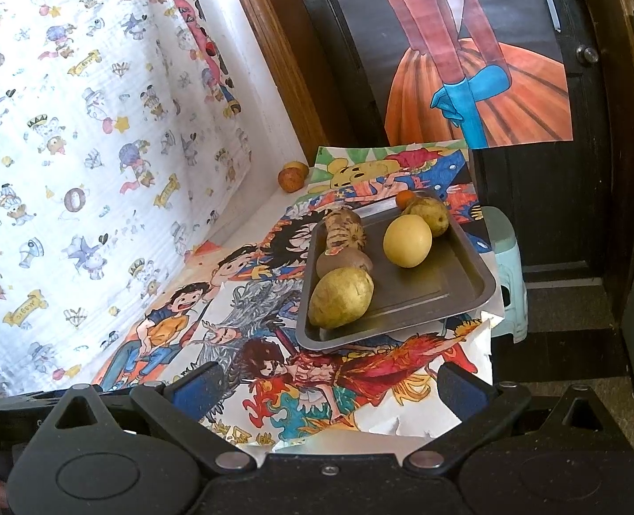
distance camera to the painted poster at (482, 69)	73 cm
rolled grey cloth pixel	not in frame
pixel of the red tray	not in this picture
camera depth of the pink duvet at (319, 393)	pink duvet not found
